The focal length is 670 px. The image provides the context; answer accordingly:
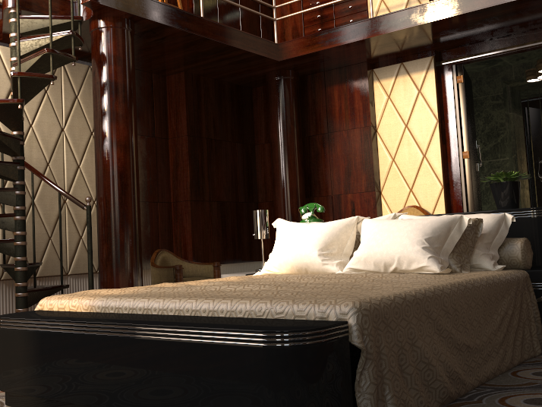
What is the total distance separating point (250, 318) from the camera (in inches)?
78.7

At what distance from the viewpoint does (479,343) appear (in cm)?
251

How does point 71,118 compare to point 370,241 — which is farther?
point 71,118

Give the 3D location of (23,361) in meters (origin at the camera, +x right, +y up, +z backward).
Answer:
(-0.86, -0.55, -2.30)

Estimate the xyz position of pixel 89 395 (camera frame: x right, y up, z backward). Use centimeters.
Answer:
(-57, -60, -209)

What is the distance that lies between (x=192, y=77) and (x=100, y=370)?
4.63 meters

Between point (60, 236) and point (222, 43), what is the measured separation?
205cm

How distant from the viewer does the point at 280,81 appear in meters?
6.47

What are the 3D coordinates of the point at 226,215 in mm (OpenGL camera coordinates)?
(-438, -115, -6605)

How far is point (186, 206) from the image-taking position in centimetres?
622

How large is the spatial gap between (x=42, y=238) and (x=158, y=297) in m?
3.12

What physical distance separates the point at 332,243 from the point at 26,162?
2603 mm

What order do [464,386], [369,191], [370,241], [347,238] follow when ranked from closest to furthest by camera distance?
[464,386] → [370,241] → [347,238] → [369,191]

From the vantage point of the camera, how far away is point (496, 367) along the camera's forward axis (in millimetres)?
2603

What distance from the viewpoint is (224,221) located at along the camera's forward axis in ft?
21.5

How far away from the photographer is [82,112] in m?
5.54

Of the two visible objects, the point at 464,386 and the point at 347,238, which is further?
the point at 347,238

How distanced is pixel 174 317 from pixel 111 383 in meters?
0.28

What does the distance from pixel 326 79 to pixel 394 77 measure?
0.68 metres

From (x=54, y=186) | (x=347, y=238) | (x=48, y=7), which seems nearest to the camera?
(x=347, y=238)

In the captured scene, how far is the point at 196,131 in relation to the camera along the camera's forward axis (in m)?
6.34

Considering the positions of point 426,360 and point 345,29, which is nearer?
point 426,360

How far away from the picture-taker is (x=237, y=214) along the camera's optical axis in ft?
22.2
